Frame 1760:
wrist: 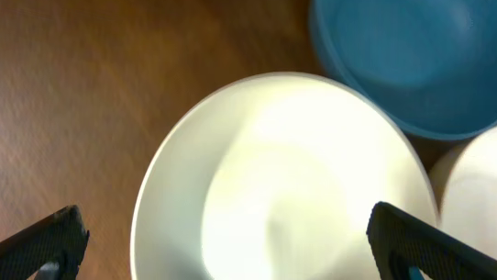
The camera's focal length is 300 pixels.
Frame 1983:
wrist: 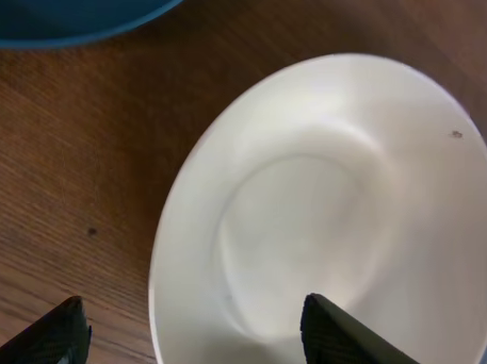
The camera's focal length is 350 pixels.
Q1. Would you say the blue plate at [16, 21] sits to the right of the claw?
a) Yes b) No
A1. b

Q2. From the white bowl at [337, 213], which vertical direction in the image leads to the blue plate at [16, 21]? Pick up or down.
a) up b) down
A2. a

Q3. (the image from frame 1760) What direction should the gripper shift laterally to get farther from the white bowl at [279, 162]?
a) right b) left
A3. b

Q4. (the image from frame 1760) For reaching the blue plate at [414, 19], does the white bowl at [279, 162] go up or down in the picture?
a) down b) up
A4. b

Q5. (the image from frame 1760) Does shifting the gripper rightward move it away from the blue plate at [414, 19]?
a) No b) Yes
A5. a

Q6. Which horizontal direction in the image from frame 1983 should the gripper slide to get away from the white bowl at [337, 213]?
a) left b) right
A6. a

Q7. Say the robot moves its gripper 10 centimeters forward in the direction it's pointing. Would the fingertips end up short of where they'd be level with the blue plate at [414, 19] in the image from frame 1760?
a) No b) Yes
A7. b

